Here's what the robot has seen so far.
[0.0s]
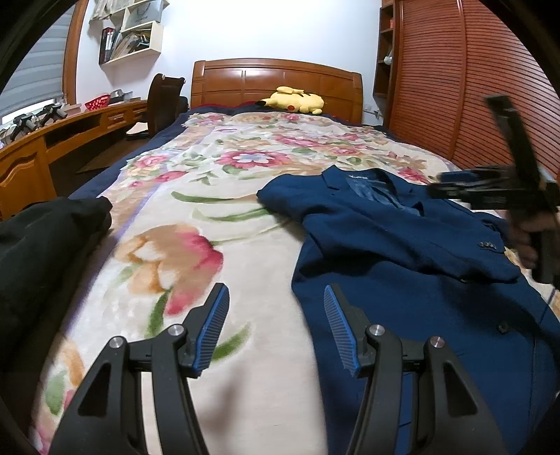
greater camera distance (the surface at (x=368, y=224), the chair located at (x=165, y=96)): The chair located at (x=165, y=96)
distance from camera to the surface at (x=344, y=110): 156.3 cm
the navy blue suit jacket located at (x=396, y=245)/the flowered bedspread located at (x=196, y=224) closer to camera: The navy blue suit jacket
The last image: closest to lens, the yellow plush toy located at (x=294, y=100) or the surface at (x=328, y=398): The surface at (x=328, y=398)
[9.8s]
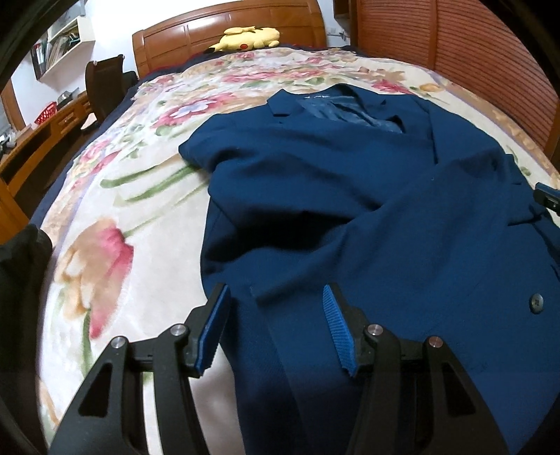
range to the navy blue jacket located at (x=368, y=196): 13.7 cm
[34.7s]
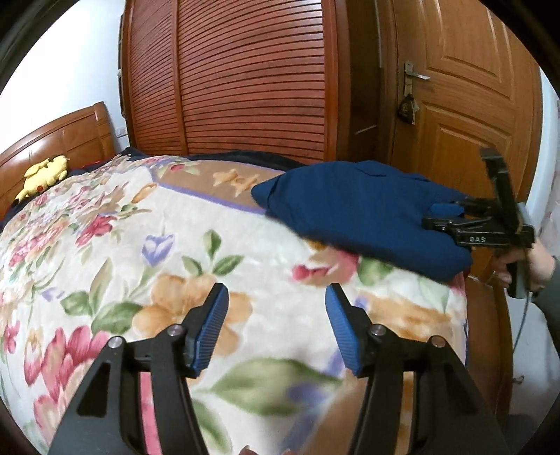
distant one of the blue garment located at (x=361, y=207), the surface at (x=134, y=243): The surface at (x=134, y=243)
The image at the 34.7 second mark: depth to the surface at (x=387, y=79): 68.4 cm
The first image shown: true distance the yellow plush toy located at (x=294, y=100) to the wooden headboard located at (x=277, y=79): 31.2 cm
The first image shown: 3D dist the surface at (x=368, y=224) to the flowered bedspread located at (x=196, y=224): 23.1 cm
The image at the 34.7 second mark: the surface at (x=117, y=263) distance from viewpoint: 30.5 cm
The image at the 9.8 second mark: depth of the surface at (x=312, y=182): 13.6 cm
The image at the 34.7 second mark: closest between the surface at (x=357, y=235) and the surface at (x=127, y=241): The surface at (x=357, y=235)
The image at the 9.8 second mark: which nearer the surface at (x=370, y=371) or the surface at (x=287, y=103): The surface at (x=370, y=371)
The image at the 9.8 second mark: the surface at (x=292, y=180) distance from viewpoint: 13.6 cm
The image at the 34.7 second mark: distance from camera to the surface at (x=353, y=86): 42.8 cm
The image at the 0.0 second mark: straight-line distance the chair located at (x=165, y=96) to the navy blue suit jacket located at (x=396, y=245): 127.0 cm
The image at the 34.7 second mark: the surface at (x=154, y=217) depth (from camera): 42.5 cm
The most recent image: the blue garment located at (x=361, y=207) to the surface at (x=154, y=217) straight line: 41.7 cm
